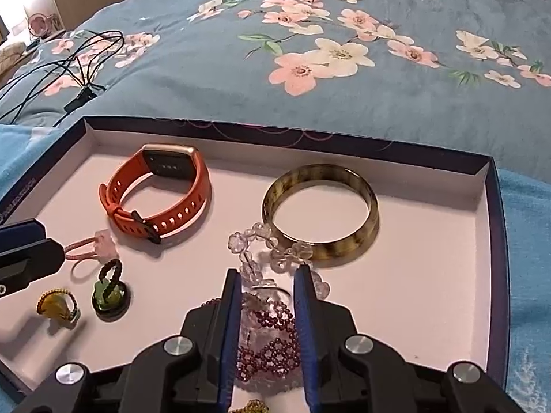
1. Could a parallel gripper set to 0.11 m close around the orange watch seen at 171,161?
Yes.
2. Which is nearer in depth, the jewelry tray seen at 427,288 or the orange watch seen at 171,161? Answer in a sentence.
Comparing the jewelry tray seen at 427,288 with the orange watch seen at 171,161, the nearer to the camera is the jewelry tray.
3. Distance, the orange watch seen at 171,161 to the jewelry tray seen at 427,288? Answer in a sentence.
Measured in 3D, the distance from the orange watch seen at 171,161 to the jewelry tray seen at 427,288 is 16.3 cm.
